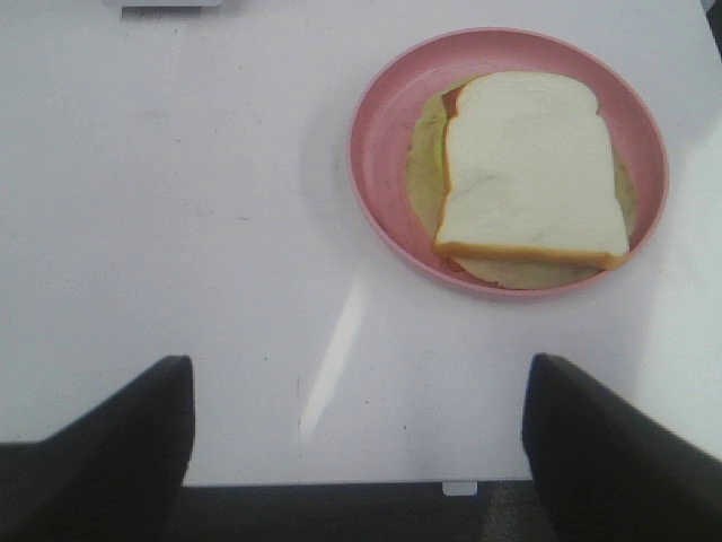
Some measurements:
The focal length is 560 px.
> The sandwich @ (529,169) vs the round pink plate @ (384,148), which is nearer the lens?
sandwich
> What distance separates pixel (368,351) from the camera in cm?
34.7
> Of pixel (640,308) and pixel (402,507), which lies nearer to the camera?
pixel (402,507)
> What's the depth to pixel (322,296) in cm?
36.1
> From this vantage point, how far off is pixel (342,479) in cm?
31.7
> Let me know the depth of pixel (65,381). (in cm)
33.9
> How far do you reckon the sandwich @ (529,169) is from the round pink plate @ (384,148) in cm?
10.7
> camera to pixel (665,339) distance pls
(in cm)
35.3
